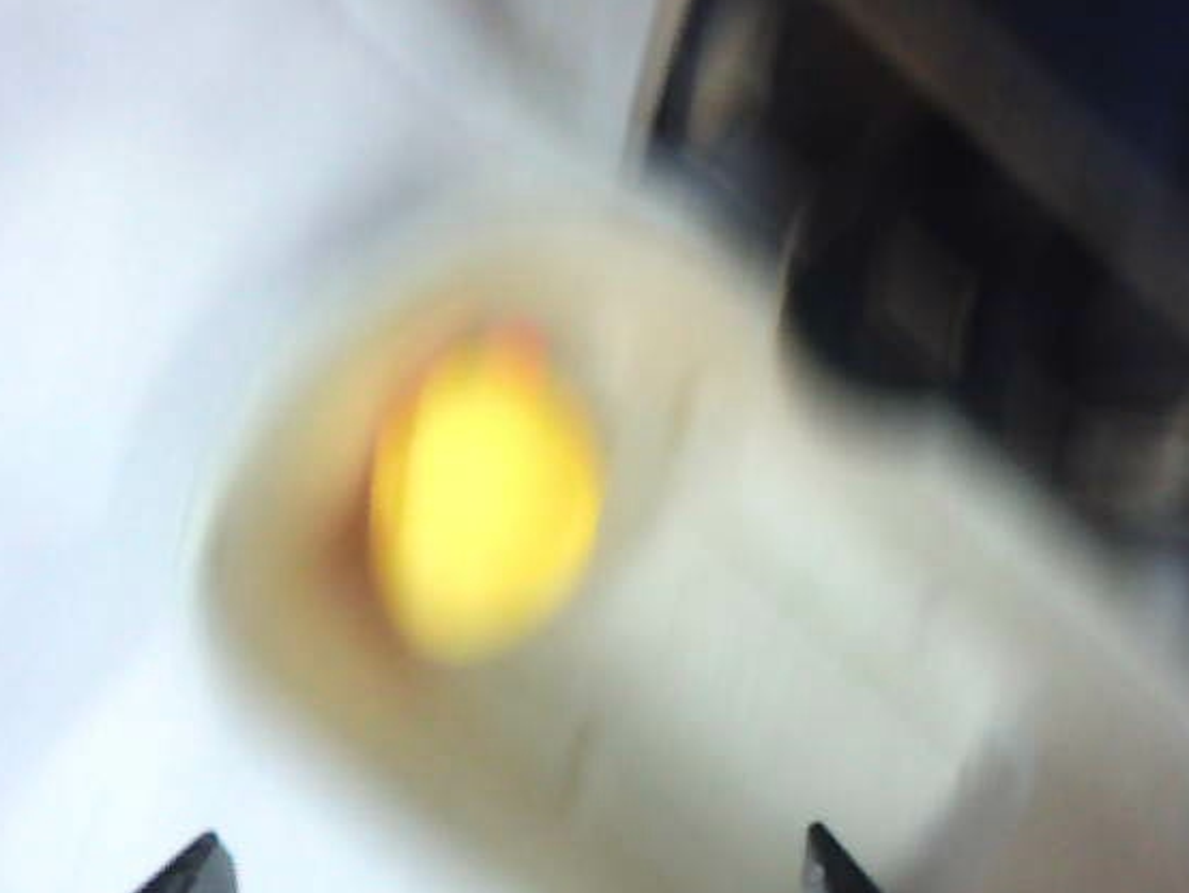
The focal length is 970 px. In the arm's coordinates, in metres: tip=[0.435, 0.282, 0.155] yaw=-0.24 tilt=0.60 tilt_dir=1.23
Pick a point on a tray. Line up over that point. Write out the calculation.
Tray: pixel (951, 808)
Spot straight below the gripper: (544, 655)
Offset right in the image ≈ 0.090 m
Offset up in the image ≈ -0.031 m
Image right, in the arm's axes = (cos(yaw), sin(yaw)) = (cos(-0.24), sin(-0.24)) = (0.971, -0.238)
Image up, in the arm's axes = (-sin(yaw), cos(yaw)) = (0.238, 0.971)
Move = offset right × image right + offset up × image up = 0.090 × (0.971, -0.238) + (-0.031) × (0.238, 0.971) = (0.080, -0.052) m
Target = tip + move = (0.435, 0.282) + (0.080, -0.052) = (0.515, 0.230) m
Length of the move = √(0.080² + (-0.052)²) = 0.095 m
Lined up before the move (within 0.02 m)? 0.095 ≥ 0.02, so no
